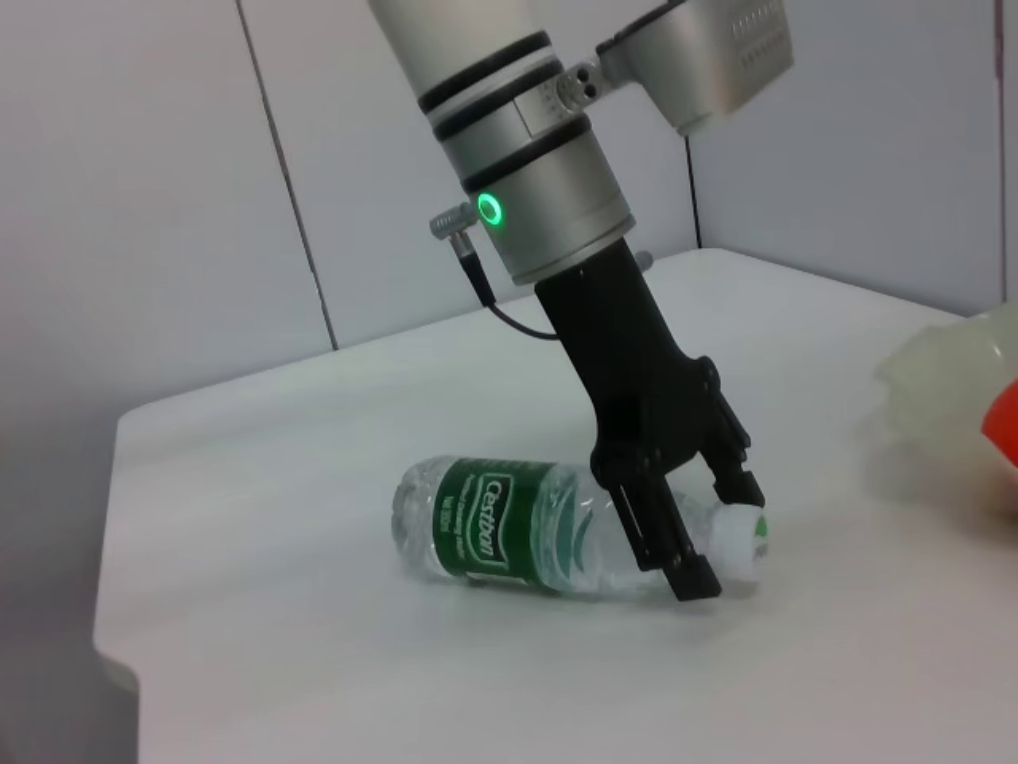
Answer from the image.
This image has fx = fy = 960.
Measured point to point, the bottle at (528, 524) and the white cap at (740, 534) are 91 mm apart.
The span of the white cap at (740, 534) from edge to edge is 24 mm.
